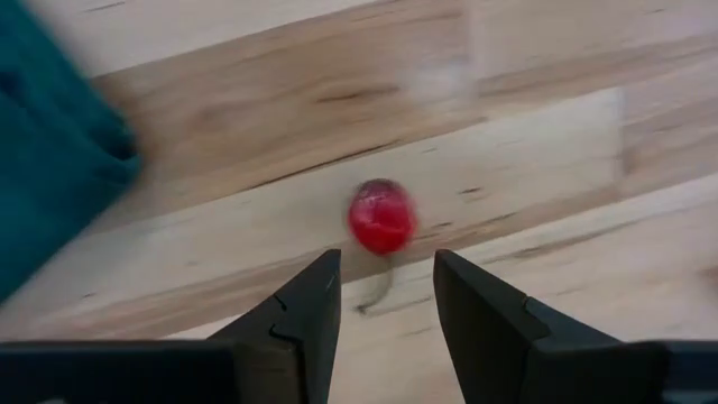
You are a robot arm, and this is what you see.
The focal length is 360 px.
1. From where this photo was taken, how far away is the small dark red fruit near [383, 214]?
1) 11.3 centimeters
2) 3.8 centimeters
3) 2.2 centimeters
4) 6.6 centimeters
1)
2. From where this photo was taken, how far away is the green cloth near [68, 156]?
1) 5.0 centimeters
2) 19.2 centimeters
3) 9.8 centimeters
3)
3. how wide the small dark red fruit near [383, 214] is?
2.2 centimeters
